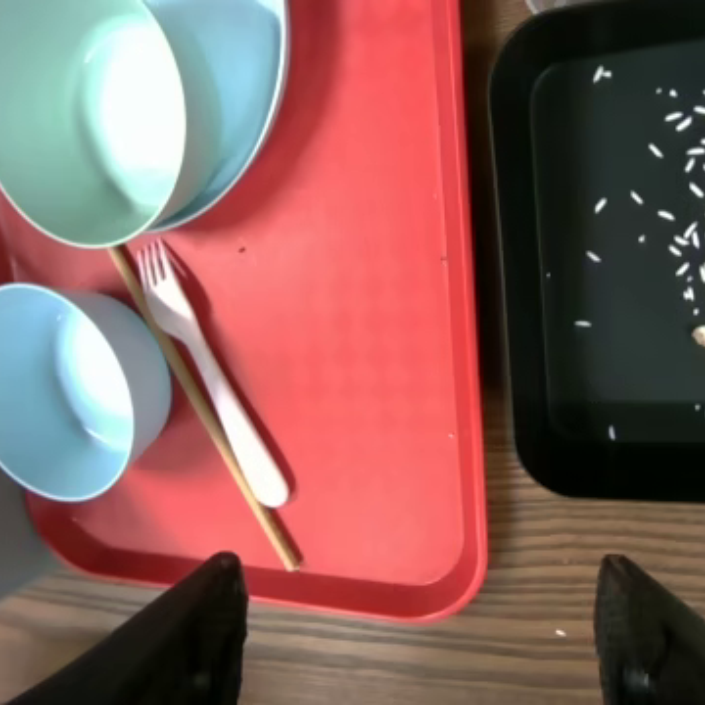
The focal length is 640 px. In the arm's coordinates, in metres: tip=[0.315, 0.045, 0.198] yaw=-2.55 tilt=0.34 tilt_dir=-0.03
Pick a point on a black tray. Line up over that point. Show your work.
Black tray: pixel (617, 439)
Going straight down, the gripper lands at: (547, 328)
Error right in the image: about 0.034 m
Error up in the image: about -0.051 m
Image right, in the arm's axes = (cos(yaw), sin(yaw)) = (cos(-2.55), sin(-2.55)) = (-0.830, -0.558)
Image up, in the arm's axes = (-sin(yaw), cos(yaw)) = (0.558, -0.830)
Move = error right * image right + error up * image up = 0.034 * (-0.830, -0.558) + (-0.051) * (0.558, -0.830) = (-0.057, 0.023) m
Target = tip + move = (0.315, 0.045) + (-0.057, 0.023) = (0.258, 0.068) m
Length of the move = sqrt((-0.057)^2 + 0.023^2) = 0.061 m
Lined up already (within 0.02 m)? 0.061 >= 0.02, so no
